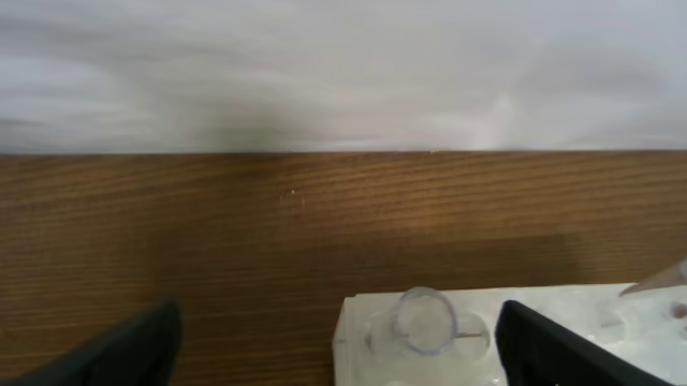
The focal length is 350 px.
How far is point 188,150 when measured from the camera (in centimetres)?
27.5

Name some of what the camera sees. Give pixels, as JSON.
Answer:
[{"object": "rack", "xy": [537, 306]}]

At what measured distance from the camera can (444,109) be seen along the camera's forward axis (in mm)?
254

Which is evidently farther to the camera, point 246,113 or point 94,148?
point 94,148

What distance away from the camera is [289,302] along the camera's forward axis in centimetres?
21.9

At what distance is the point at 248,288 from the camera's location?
0.222 metres

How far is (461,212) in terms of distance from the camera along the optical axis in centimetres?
26.1

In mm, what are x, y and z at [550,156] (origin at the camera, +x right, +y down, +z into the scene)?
(184, -33, 298)

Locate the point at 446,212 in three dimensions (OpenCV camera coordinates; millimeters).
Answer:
(82, 14, 261)

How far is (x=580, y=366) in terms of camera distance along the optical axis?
6.6 cm

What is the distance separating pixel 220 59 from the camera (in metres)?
0.209

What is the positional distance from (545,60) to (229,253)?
24.3 centimetres

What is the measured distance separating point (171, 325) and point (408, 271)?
0.170 meters

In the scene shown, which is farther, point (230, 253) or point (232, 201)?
point (232, 201)

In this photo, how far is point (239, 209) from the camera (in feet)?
0.828

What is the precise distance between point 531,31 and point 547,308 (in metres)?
0.161

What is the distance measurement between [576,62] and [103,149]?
0.346 metres

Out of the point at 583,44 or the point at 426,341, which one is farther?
the point at 583,44
